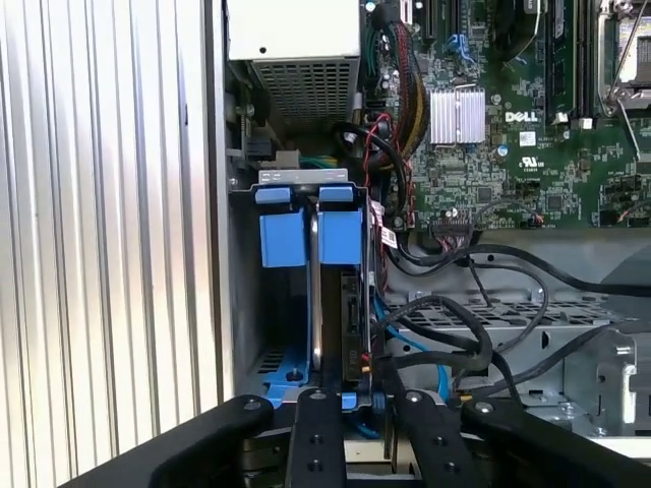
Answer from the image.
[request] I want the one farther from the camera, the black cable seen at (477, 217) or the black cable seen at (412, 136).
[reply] the black cable seen at (477, 217)
